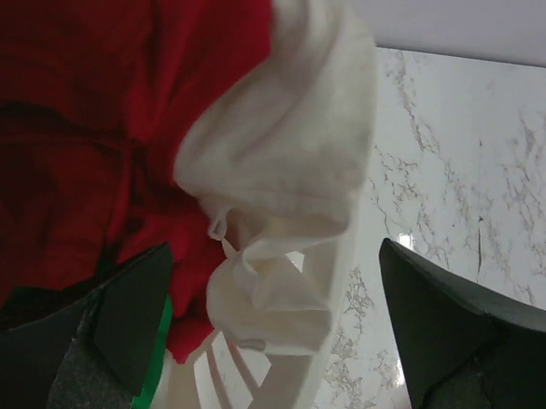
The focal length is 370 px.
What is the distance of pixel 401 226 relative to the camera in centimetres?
37.6

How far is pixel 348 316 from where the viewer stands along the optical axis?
1.196ft

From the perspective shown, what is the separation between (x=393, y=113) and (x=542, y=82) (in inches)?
8.03

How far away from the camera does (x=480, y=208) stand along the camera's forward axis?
0.400 m

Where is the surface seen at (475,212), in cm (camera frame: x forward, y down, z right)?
(39.9, 0.9, 22.4)

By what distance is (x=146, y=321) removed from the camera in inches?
4.72

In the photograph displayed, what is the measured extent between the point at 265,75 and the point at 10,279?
14.9 centimetres

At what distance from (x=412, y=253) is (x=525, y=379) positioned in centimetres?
6.5

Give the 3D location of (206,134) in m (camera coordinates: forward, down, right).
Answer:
(0.183, -0.035, -0.033)

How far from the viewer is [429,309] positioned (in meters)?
0.099

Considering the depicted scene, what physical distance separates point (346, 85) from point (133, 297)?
4.75 inches

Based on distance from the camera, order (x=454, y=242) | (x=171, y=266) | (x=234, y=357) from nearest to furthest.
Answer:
(x=171, y=266) → (x=234, y=357) → (x=454, y=242)

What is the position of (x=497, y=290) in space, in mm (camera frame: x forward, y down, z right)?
(412, 99, 257)

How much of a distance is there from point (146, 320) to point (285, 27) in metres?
0.135

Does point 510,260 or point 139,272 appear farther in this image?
point 510,260

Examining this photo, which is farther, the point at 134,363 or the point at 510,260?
the point at 510,260

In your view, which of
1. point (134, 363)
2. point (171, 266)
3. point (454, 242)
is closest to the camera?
point (134, 363)

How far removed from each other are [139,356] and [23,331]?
0.185 feet

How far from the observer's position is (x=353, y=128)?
16.3 cm

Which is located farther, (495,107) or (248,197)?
(495,107)

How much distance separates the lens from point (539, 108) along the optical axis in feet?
1.365

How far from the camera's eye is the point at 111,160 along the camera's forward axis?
186mm

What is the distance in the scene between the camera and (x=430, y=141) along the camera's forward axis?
1.246ft
